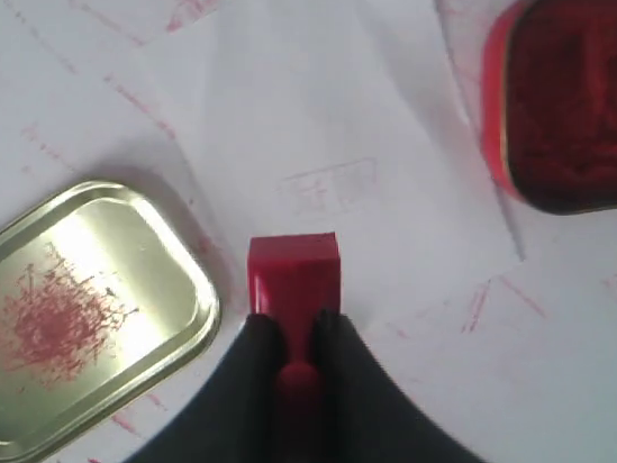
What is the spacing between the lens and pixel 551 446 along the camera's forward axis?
0.863ft

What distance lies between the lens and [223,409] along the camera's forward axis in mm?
80

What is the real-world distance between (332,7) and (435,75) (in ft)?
0.16

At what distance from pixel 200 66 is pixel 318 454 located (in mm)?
150

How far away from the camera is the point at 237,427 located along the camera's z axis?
2.98 inches

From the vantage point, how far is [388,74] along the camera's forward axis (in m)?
0.21

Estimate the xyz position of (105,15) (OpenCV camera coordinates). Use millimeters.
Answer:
(-73, -78, 195)

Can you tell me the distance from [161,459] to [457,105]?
0.607ft

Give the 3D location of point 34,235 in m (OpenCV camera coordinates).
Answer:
(-0.107, 0.001, 0.214)

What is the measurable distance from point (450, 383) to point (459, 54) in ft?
0.46

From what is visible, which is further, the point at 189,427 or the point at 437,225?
the point at 437,225

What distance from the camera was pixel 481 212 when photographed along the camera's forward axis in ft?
0.76

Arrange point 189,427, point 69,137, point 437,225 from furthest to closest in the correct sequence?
point 437,225
point 69,137
point 189,427

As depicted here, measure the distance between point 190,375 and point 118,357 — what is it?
3.1 centimetres

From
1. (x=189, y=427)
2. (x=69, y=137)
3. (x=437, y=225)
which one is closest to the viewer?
(x=189, y=427)

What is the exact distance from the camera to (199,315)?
230 mm

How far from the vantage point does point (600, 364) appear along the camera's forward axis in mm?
255

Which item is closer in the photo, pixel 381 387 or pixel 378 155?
pixel 381 387

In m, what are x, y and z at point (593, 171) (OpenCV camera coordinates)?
(0.110, -0.023, 0.218)

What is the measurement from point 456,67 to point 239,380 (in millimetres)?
166

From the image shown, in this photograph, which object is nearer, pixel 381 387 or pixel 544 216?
pixel 381 387

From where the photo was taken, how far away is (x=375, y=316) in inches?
9.48

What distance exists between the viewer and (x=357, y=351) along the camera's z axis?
98 mm
